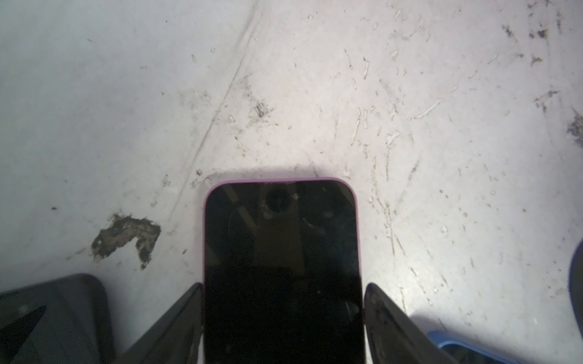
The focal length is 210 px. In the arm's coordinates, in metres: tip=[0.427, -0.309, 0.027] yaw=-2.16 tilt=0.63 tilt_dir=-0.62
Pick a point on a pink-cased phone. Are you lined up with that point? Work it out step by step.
Pink-cased phone: pixel (281, 251)
Spot straight below the gripper: (284, 297)
Offset right in the image ≈ -0.001 m
Offset up in the image ≈ 0.020 m
Image right, in the arm's axes = (cos(yaw), sin(yaw)) = (cos(-2.16), sin(-2.16)) = (-0.556, -0.831)
Image up, in the arm's axes = (-sin(yaw), cos(yaw)) = (0.831, -0.556)
Move = offset right × image right + offset up × image up = -0.001 × (-0.556, -0.831) + 0.020 × (0.831, -0.556) = (0.017, -0.010) m
Target = tip + move = (0.427, -0.309) + (0.017, -0.010) = (0.444, -0.319) m
Distance to move = √(0.017² + (-0.010)²) = 0.01972 m
Lined up (within 0.02 m)? 0.01972 < 0.02, so yes
